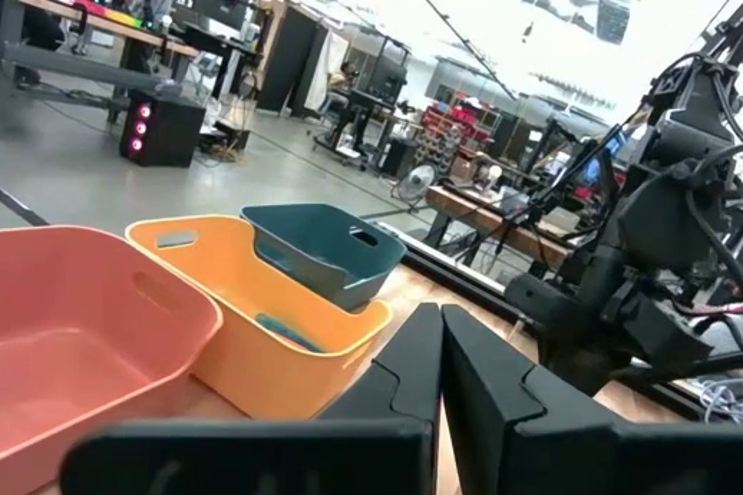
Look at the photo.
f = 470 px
Does the orange bin located at (277, 379) lie left or right of the jaws?
left

To aim straight at the orange bin located at (277, 379), how far up or down in the gripper's frame should the gripper travel (mm)?
down by 133mm

The orange bin located at (277, 379): still ahead of the fingertips after they advance 390mm in the direction they face?
no

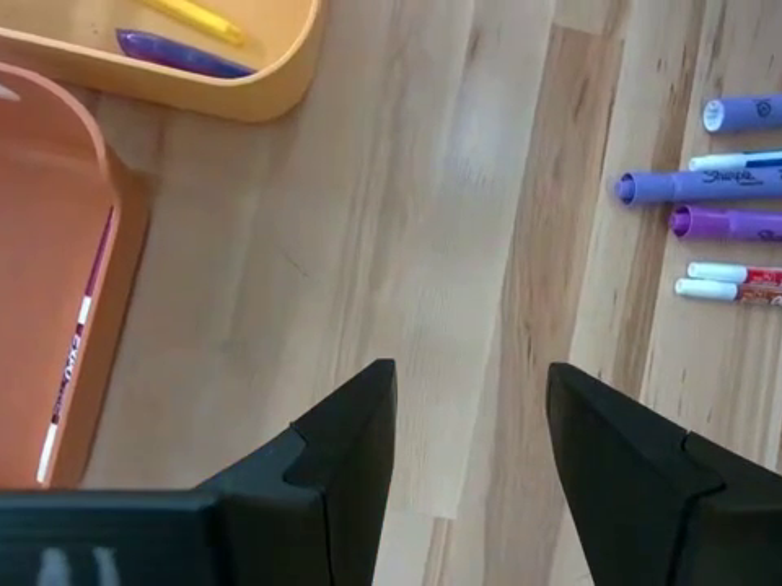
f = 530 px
Does the orange bin located at (41, 188) lie left or right of the jaws?
left

To aim straight at the orange bin located at (41, 188), how far up or down in the gripper's frame should the gripper travel (mm)?
up by 19mm

The purple marker located at (746, 113): still ahead of the fingertips after they advance 100mm in the direction they face?
yes

